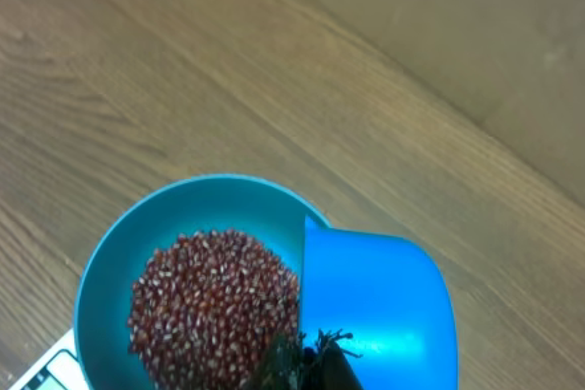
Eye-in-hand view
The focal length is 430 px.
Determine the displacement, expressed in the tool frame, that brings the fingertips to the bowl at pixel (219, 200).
6.9 centimeters to the left; 5.4 centimeters down; 20.6 centimeters forward

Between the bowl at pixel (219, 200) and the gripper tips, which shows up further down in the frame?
The gripper tips

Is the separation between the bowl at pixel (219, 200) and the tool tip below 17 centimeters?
No

